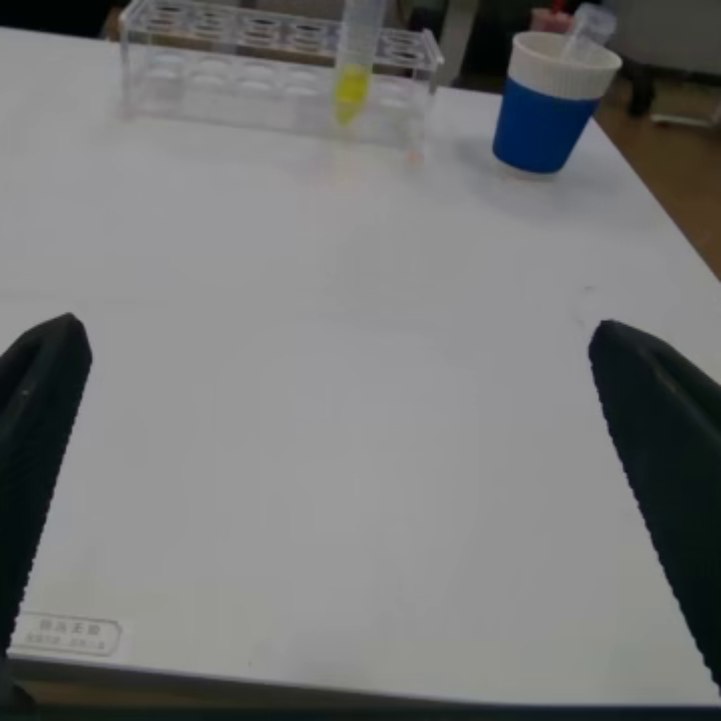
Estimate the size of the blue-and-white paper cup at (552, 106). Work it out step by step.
Real size ≈ 8.8 cm
Edge pixels: (536, 173), (565, 58)
Size in pixels = √((565 - 536)² + (173 - 58)²) = 119 px
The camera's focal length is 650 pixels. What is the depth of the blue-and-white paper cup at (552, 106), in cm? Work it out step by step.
Distance from the camera = focal length · real size / size in pixels = 650 · 8.8 / 119 = 48.1 cm
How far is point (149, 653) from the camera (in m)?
0.218
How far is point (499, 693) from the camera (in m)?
0.223
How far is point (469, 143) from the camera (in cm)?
54.9
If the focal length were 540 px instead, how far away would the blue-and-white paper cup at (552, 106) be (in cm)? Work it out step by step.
Distance from the camera = focal length · real size / size in pixels = 540 · 8.8 / 119 = 39.9 cm
